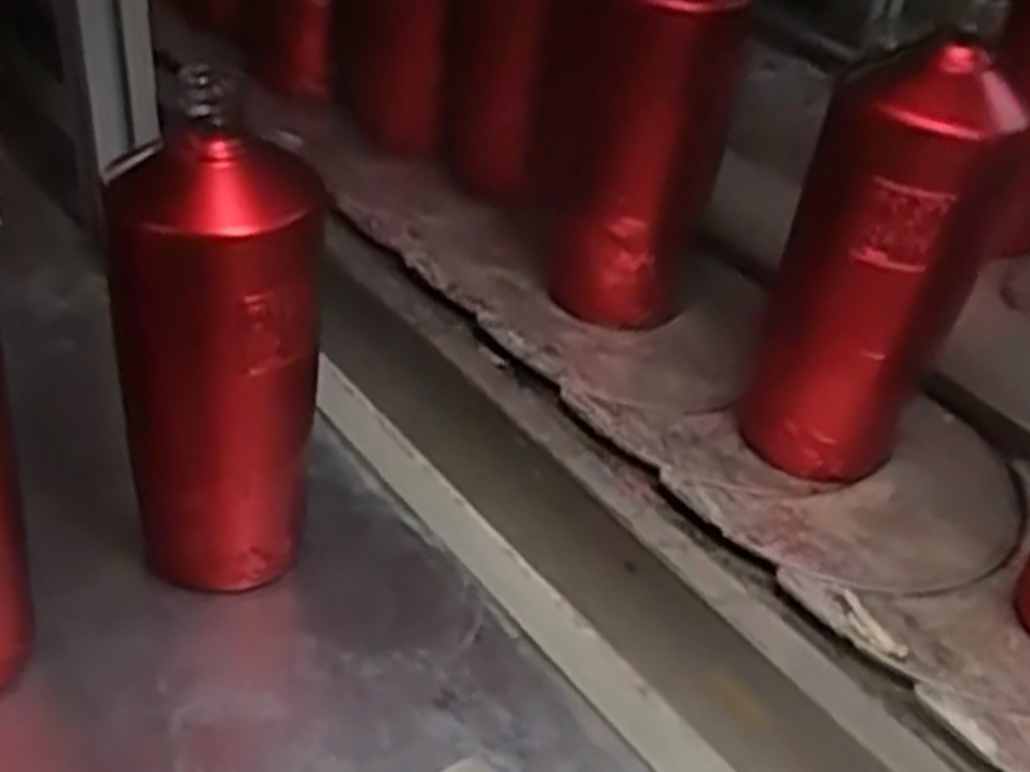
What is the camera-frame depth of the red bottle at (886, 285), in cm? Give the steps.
Edges: (956, 30), (809, 483)
Real span parallel to the image plane ≈ 21.8 cm
Span in the image = √((956 - 809)² + (483 - 30)²) = 476 px
Focal length ≈ 1170 px
Depth = focal length × real span / span in the image = 1170 × 21.8 / 476 = 53.6 cm
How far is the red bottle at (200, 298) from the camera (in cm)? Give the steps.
Edges: (213, 69), (213, 594)
Real span parallel to the image plane ≈ 21.8 cm
Span in the image = 594 - 69 = 525 px
Depth = focal length × real span / span in the image = 1170 × 21.8 / 525 = 48.6 cm
